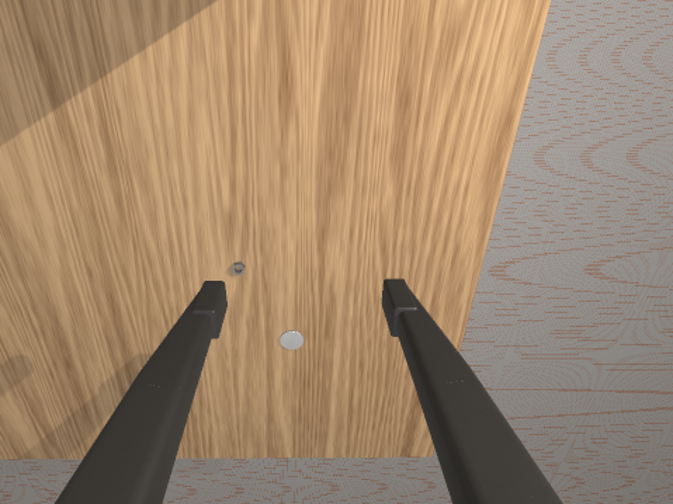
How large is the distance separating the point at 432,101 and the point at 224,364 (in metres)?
0.29

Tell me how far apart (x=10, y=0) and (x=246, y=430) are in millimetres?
409

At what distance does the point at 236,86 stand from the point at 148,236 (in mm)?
137

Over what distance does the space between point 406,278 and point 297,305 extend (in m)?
0.10

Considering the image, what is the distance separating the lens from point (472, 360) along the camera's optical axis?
5.351 ft

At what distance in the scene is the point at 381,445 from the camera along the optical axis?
44.0 centimetres

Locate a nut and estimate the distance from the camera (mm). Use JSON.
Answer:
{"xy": [238, 271], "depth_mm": 317}

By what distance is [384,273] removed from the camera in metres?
0.33

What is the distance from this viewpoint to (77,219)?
0.939 ft

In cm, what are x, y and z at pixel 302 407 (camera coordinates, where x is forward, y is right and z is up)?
(40.2, -3.6, -16.2)

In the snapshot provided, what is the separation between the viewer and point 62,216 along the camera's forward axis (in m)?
0.28

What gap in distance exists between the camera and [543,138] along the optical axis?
48.08 inches

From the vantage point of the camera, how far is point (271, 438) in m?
0.42

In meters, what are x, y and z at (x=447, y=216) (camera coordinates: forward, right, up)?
(0.314, 0.087, 0.028)

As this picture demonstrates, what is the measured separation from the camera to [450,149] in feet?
0.95

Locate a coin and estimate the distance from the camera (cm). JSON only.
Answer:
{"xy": [291, 340], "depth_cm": 35.7}
